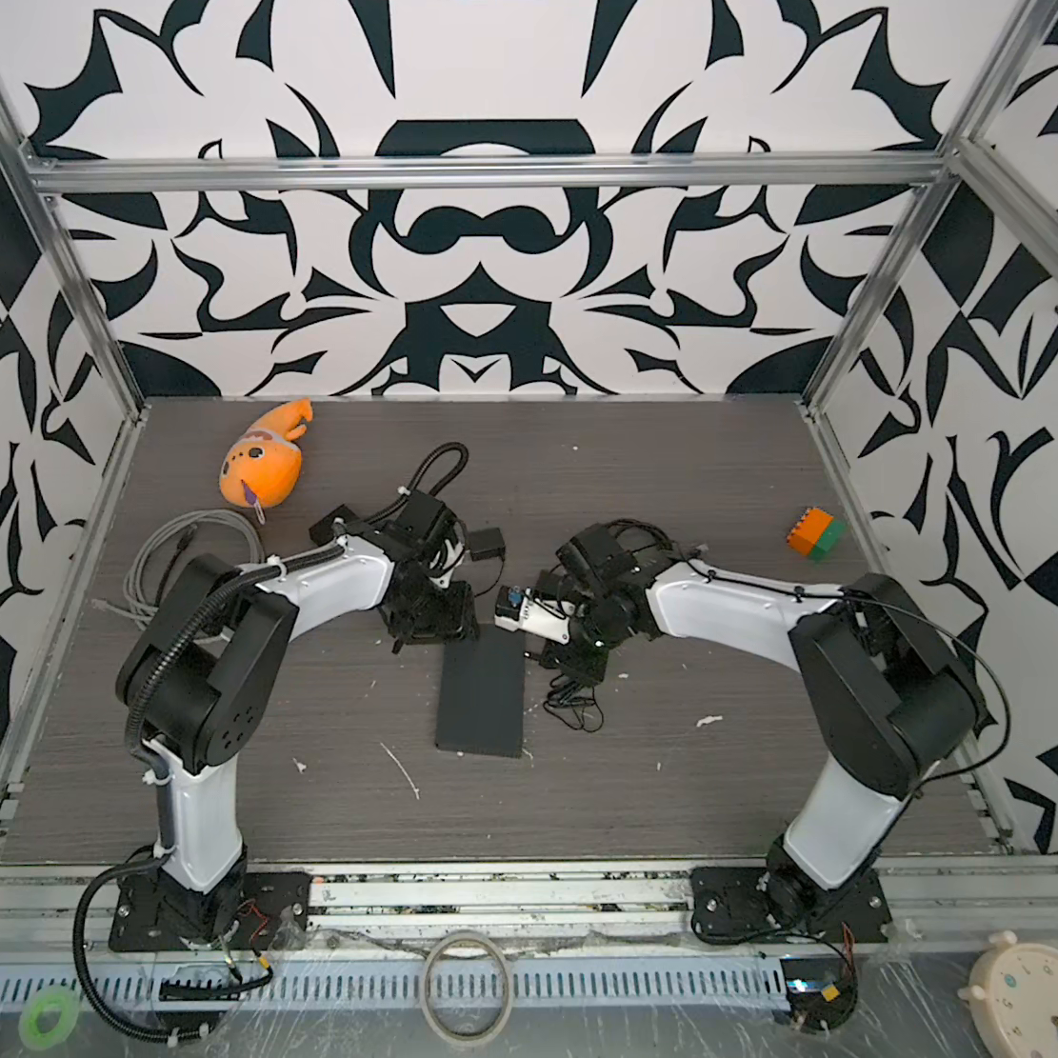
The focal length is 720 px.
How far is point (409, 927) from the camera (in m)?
0.747
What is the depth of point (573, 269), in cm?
110.2
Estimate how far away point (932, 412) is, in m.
1.003
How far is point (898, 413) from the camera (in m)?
1.077
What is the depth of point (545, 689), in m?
0.909
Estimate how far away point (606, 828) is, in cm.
81.0
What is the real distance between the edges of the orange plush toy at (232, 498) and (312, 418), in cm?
19.9
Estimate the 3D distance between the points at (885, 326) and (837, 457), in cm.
23.3
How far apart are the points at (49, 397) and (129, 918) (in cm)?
69.1
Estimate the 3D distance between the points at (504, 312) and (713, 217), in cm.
33.4
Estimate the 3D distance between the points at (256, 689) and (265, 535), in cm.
56.5
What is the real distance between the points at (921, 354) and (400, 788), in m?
0.930
